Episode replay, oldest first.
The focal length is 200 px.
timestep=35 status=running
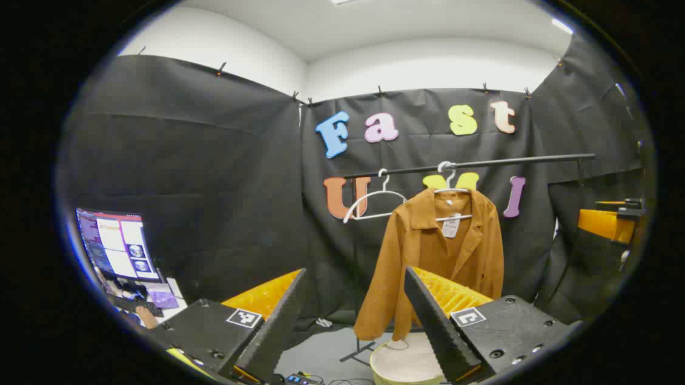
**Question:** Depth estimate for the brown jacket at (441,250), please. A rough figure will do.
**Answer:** 48 centimeters

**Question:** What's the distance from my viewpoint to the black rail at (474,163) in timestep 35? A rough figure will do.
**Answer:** 42 centimeters

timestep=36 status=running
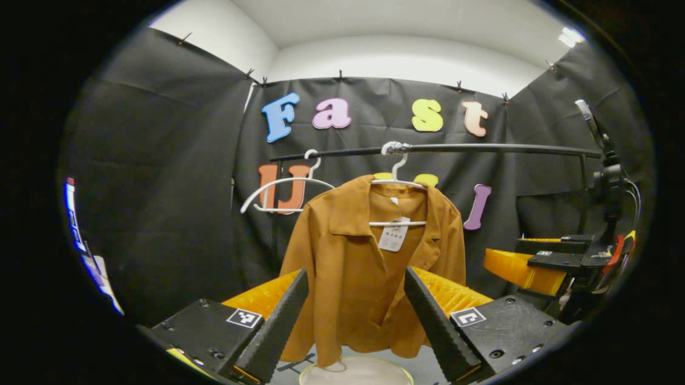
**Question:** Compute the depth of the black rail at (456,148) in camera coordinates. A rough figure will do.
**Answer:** 30 centimeters

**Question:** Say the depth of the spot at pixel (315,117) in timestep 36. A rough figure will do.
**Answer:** 100 centimeters

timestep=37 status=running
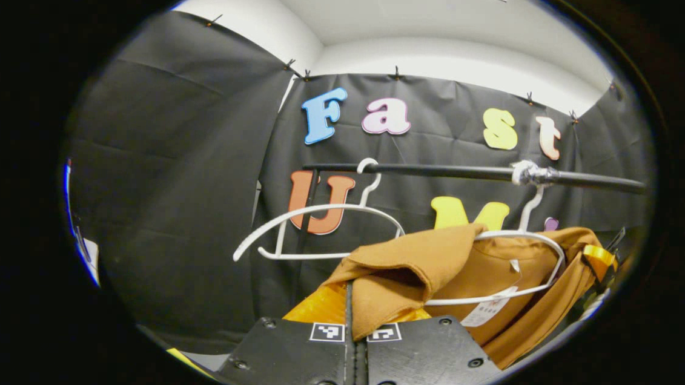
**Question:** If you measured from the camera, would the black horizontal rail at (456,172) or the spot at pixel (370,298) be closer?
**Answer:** The spot at pixel (370,298)

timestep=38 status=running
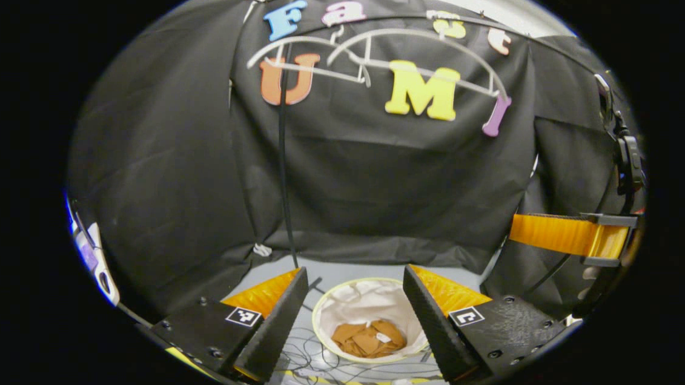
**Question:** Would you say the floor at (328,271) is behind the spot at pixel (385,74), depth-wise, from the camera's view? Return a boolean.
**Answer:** True

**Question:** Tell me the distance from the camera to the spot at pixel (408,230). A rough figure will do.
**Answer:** 108 centimeters

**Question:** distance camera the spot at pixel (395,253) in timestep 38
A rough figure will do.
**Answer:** 113 centimeters

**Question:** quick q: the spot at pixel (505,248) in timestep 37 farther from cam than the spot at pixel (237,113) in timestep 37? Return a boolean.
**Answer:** False

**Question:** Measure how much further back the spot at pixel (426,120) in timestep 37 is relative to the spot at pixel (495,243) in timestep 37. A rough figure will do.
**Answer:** 57 centimeters

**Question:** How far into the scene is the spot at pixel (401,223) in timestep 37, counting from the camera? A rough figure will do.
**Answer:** 69 centimeters

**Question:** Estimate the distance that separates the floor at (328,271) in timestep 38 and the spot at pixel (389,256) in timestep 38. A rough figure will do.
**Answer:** 41 centimeters

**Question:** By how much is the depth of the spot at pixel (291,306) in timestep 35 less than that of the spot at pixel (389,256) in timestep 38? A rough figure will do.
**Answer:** 103 centimeters

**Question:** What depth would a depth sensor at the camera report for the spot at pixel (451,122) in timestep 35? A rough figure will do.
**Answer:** 95 centimeters

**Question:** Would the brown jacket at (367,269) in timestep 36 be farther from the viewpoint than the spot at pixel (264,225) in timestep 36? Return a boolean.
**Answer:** False

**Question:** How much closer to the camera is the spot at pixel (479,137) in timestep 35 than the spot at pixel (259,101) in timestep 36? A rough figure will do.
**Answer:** 17 centimeters

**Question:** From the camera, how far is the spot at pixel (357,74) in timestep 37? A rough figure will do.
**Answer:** 88 centimeters

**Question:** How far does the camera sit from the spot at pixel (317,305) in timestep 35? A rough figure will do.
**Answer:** 128 centimeters

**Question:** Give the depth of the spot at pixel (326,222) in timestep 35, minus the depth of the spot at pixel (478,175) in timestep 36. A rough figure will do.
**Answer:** 46 centimeters

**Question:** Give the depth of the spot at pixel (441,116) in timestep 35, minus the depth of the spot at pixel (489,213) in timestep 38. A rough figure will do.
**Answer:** 13 centimeters

